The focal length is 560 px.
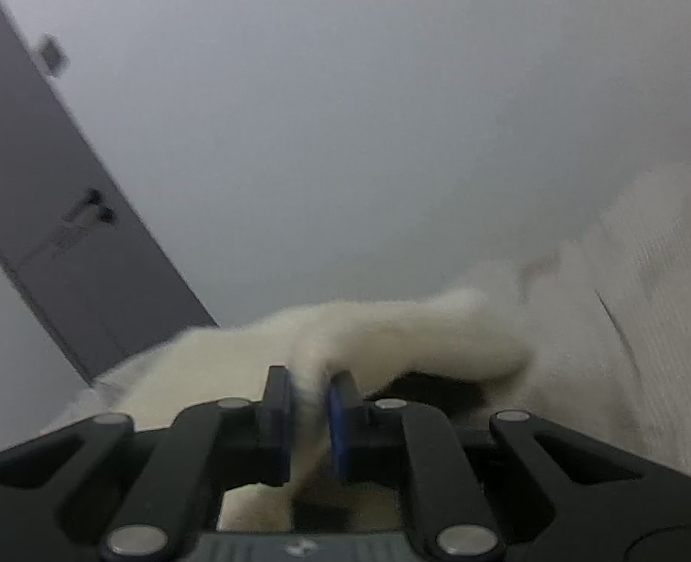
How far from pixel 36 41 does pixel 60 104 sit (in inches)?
7.27

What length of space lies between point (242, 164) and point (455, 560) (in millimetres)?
1176

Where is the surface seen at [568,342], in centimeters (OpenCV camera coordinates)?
(17.2, 4.9, 41.1)

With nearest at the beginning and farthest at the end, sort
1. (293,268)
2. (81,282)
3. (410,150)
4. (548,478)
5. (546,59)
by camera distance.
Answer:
(548,478), (546,59), (410,150), (293,268), (81,282)

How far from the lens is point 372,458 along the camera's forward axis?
0.311 ft

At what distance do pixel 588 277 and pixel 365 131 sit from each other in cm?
65.8

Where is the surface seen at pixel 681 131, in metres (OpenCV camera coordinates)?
(0.570, -0.240, 0.806)

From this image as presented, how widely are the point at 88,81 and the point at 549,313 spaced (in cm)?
120.3

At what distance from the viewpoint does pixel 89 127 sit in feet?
4.217

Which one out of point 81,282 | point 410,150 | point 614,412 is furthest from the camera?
point 81,282

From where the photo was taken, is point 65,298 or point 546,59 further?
point 65,298

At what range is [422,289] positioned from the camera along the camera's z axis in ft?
3.841

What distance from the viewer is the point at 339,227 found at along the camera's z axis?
1167mm

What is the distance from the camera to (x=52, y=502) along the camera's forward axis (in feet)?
0.199

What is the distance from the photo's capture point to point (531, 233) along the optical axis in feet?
3.324

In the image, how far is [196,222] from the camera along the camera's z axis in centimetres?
131.2

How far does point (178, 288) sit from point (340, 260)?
0.503 meters

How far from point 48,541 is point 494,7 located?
0.945 metres

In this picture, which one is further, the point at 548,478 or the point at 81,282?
the point at 81,282

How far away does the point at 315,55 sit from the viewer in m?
0.983

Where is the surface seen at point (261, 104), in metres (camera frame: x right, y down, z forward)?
(-0.165, -0.351, 1.079)

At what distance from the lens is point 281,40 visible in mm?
989
